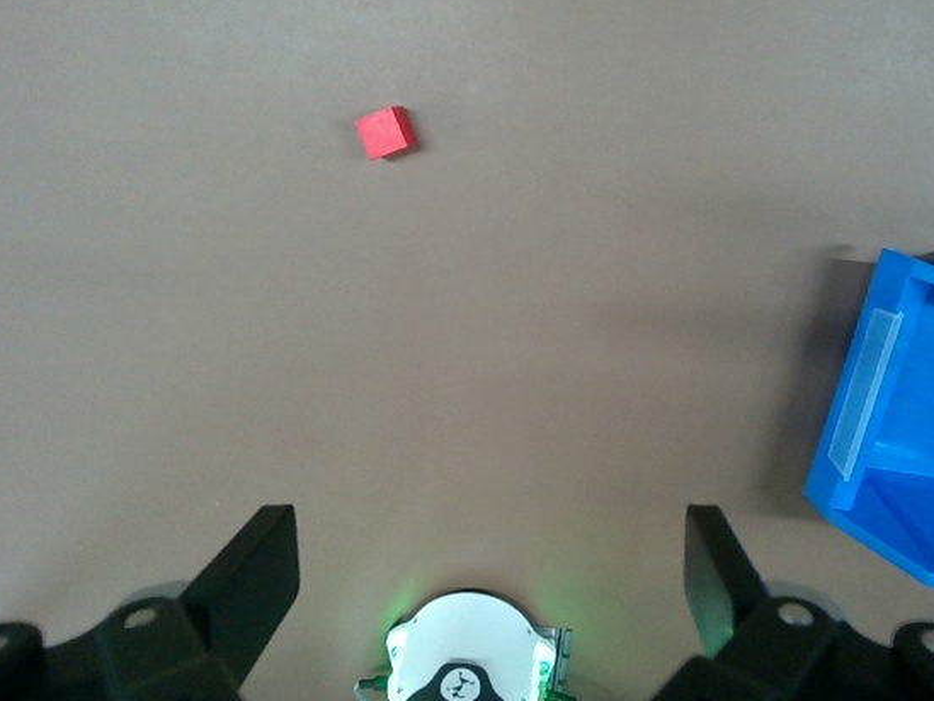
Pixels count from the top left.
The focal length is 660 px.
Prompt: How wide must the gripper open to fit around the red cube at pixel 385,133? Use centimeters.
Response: 4.4 cm

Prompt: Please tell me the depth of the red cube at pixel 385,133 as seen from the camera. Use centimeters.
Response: 54.9 cm

